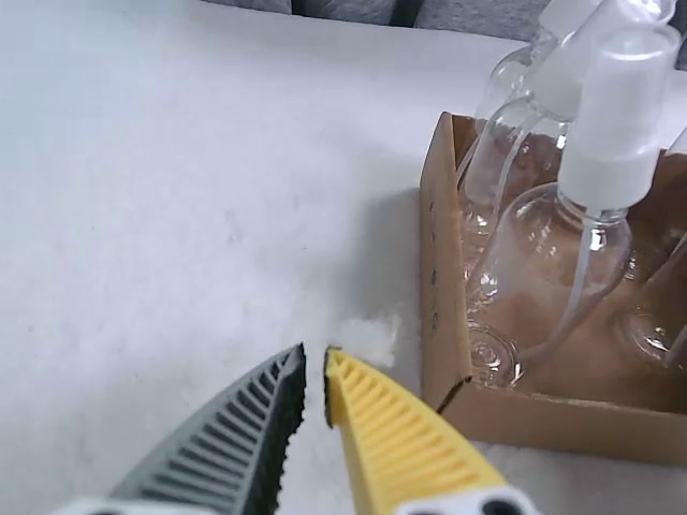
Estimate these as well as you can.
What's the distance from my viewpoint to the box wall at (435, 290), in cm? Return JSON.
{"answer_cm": 20.2}
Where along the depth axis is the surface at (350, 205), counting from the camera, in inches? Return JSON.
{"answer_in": 9.8}
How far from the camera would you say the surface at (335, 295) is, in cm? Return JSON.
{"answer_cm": 21.7}
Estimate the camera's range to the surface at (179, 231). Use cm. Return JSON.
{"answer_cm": 22.5}
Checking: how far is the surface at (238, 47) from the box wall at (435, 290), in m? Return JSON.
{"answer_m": 0.219}
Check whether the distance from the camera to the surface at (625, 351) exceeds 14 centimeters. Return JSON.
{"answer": true}
